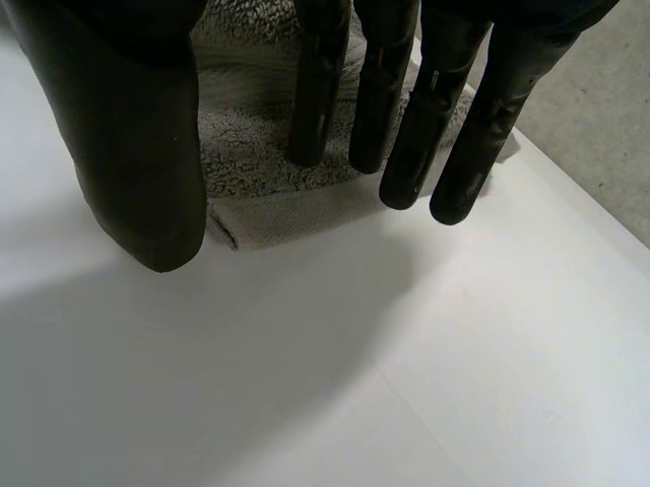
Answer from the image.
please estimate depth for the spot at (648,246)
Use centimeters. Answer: 51.2 cm.
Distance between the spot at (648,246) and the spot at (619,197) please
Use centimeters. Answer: 7.2 cm.
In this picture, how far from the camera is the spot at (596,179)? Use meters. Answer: 0.528 m.
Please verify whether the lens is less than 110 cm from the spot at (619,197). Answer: Yes.
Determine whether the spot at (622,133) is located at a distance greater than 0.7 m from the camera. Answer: No.
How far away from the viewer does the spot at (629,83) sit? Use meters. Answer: 0.485 m.
